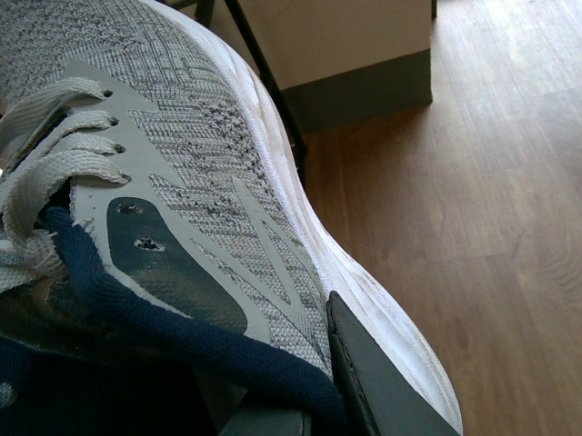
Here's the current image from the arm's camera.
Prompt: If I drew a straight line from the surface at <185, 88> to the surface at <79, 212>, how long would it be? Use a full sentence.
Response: The real-world distance between the surface at <185, 88> and the surface at <79, 212> is approximately 58 millimetres.

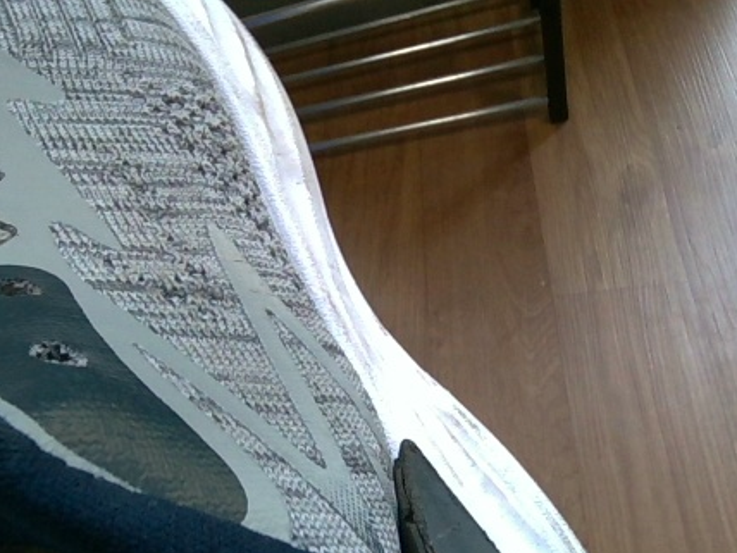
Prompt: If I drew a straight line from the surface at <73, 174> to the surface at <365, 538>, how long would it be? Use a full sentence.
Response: The real-world distance between the surface at <73, 174> and the surface at <365, 538> is approximately 62 millimetres.

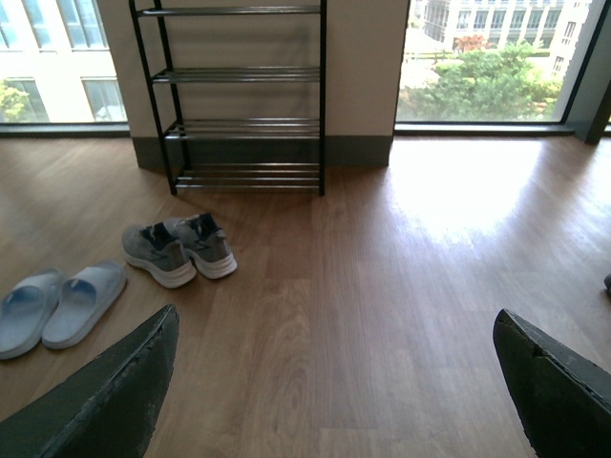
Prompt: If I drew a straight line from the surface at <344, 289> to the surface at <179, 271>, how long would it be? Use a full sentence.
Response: The real-world distance between the surface at <344, 289> and the surface at <179, 271> is approximately 376 millimetres.

